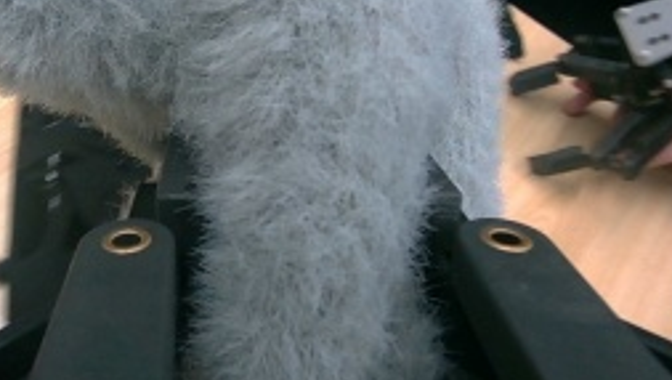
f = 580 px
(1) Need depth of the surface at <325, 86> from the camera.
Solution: Roughly 8.1 cm.
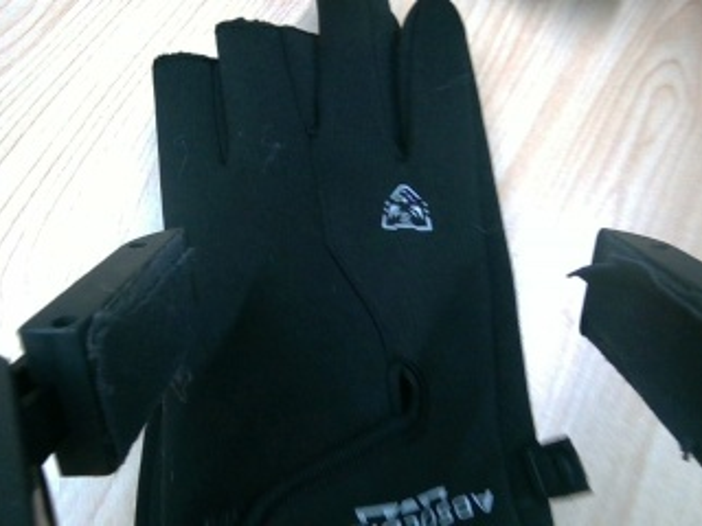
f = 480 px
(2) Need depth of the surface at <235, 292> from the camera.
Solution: Roughly 14.3 cm.
